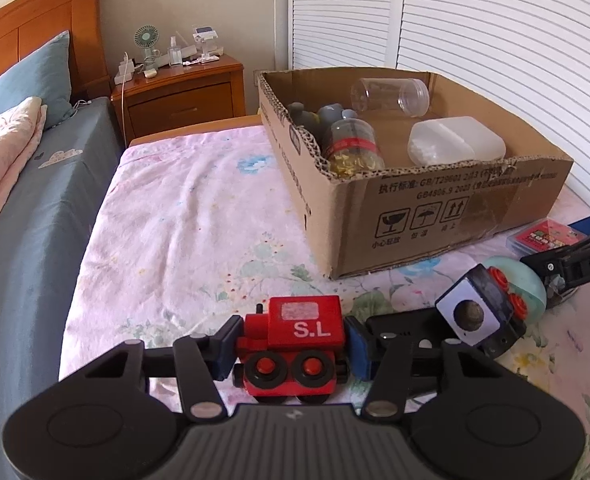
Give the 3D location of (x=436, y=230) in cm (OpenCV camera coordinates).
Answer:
(9.2, -0.7, 17.9)

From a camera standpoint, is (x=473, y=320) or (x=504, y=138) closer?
(x=473, y=320)

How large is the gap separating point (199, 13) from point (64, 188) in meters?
1.06

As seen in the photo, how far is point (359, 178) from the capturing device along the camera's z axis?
132mm

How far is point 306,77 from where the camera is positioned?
0.32 metres

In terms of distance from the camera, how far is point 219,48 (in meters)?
1.06

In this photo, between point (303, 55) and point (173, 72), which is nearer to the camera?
point (173, 72)

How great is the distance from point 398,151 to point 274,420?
0.28 m

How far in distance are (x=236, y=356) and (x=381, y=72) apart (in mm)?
369

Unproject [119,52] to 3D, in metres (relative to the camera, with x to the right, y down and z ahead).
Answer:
(-0.751, -0.820, 0.934)

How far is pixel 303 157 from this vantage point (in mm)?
167

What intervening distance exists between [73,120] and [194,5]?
2.443 feet

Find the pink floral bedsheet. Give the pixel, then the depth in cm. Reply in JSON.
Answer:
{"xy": [185, 239], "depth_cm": 21.5}

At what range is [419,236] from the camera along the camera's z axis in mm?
178

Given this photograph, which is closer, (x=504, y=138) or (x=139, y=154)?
(x=504, y=138)

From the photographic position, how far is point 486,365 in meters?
0.07

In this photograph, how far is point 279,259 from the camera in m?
0.20

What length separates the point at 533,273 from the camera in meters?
0.16
